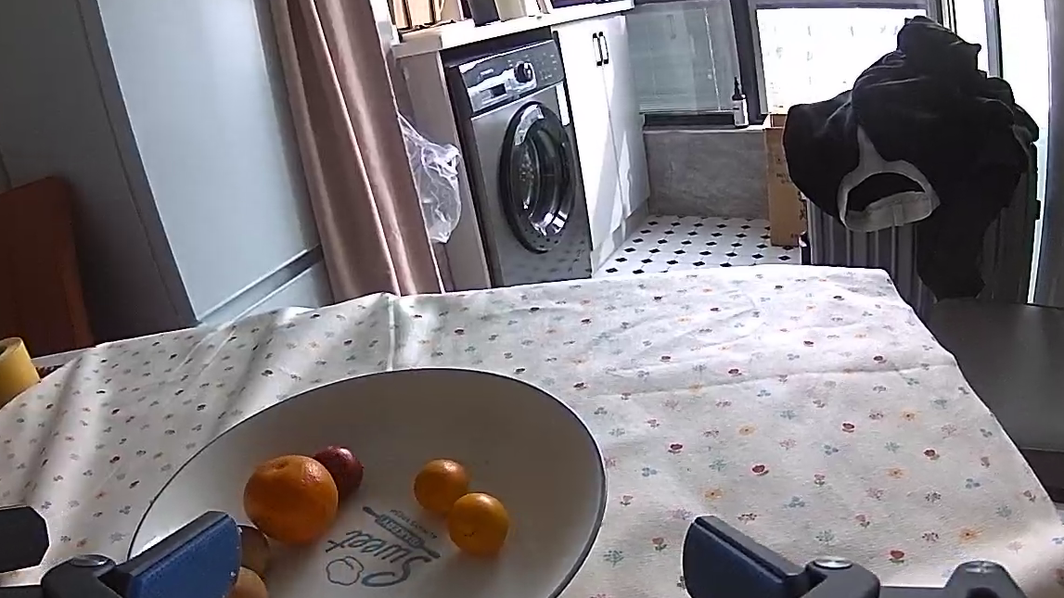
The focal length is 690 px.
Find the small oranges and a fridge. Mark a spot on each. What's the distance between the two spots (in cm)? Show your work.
Small oranges: at (442, 486), depth ≈ 30.5 cm
Fridge: at (134, 67), depth ≈ 93.2 cm
Offset across the image ≈ 71.1 cm
Depth offset = 93.2 - 30.5 = 62.7 cm
Total distance = √(offset across the image² + depth offset²) = √(71.1² + 62.7²) = 94.8 cm
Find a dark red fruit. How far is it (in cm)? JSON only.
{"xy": [342, 467], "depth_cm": 33.6}
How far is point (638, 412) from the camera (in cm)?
36.4
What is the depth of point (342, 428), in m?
0.363
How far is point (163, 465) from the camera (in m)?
0.407
